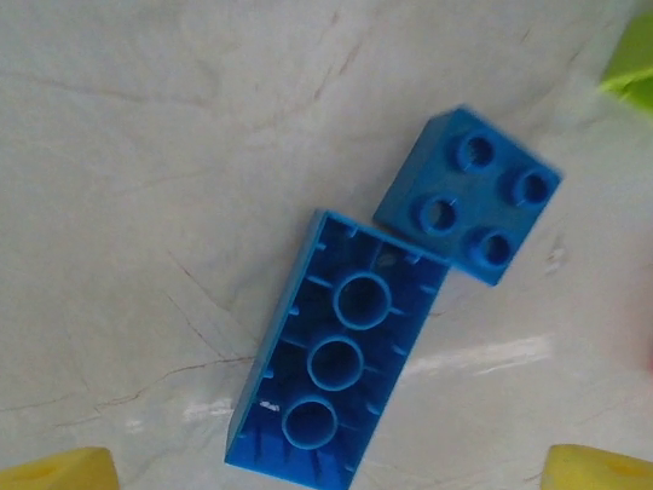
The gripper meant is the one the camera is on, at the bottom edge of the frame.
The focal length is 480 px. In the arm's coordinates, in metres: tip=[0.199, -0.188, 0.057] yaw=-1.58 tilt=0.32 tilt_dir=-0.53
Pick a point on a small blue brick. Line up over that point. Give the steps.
Small blue brick: pixel (469, 194)
Going straight down, the gripper lands at: (313, 422)
Offset right in the picture ≈ 0.038 m
Offset up in the picture ≈ 0.053 m
Picture right, in the arm's axes = (cos(yaw), sin(yaw)) = (cos(-1.58), sin(-1.58)) = (-0.009, -1.000)
Picture up, in the arm's axes = (-sin(yaw), cos(yaw)) = (1.000, -0.009)
Move = offset right * picture right + offset up * picture up = 0.038 * (-0.009, -1.000) + 0.053 * (1.000, -0.009) = (0.053, -0.038) m
Goal = tip + move = (0.199, -0.188) + (0.053, -0.038) = (0.252, -0.226) m
Distance to move = sqrt(0.053^2 + (-0.038)^2) = 0.065 m
Lined up before the move (within 0.02 m)? 0.065 >= 0.02, so no
